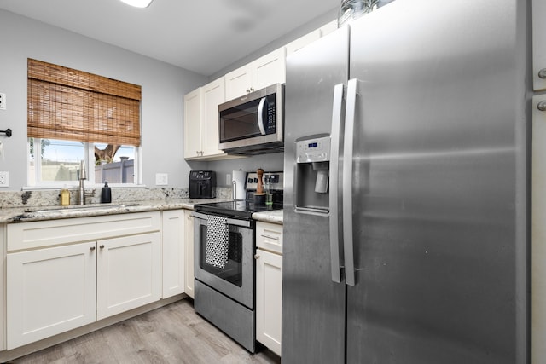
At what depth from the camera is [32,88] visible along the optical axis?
209 centimetres

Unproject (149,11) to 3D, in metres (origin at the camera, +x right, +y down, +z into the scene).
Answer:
(-0.95, -1.32, 1.98)

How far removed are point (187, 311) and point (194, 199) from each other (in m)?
1.08

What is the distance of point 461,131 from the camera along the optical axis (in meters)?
0.74

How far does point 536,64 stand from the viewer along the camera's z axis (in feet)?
2.48

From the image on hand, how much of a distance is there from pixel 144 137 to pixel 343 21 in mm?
2252

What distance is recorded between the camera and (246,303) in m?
1.64

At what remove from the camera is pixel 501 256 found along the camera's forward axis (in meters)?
0.68

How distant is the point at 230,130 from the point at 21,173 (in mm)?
1716

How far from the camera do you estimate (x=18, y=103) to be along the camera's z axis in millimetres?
2029

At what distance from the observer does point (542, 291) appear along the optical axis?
725mm

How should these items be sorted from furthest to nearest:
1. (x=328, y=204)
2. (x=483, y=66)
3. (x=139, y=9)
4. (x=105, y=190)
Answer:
1. (x=105, y=190)
2. (x=139, y=9)
3. (x=328, y=204)
4. (x=483, y=66)

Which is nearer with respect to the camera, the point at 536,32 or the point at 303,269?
the point at 536,32

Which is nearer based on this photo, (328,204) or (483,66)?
(483,66)

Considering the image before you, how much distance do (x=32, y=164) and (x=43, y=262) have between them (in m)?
1.01

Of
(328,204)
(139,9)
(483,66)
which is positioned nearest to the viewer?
(483,66)

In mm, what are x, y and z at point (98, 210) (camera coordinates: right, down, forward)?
(-1286, 207, 1883)

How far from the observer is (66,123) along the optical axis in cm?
226

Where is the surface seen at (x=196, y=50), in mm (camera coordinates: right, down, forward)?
(-778, -1339, 2604)

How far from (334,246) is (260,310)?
0.85 metres

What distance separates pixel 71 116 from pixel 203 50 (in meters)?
1.36

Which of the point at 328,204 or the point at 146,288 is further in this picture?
the point at 146,288

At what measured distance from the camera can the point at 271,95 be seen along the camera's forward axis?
179 cm
